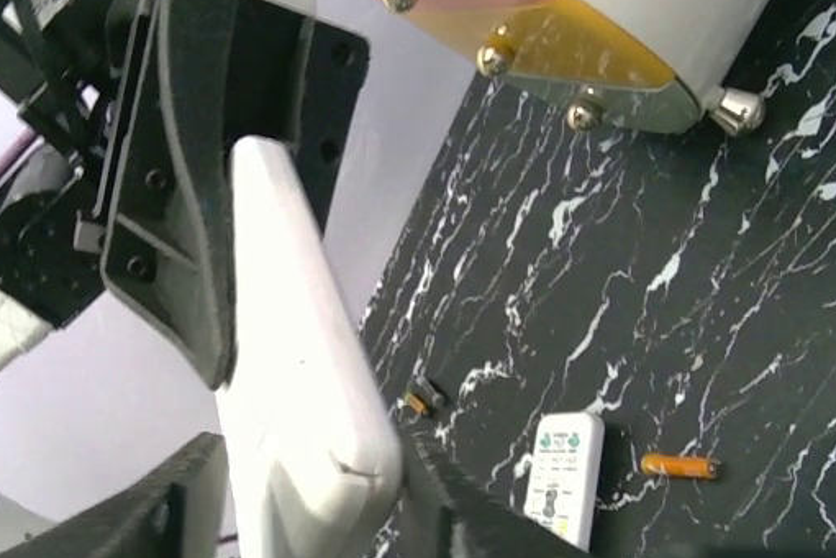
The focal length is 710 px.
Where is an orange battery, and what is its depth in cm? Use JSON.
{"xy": [659, 463], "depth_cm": 39.6}
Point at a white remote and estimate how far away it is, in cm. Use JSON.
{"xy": [563, 471], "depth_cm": 44.2}
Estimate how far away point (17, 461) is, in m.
0.80
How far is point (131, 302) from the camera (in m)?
0.23
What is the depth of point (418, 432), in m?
0.64
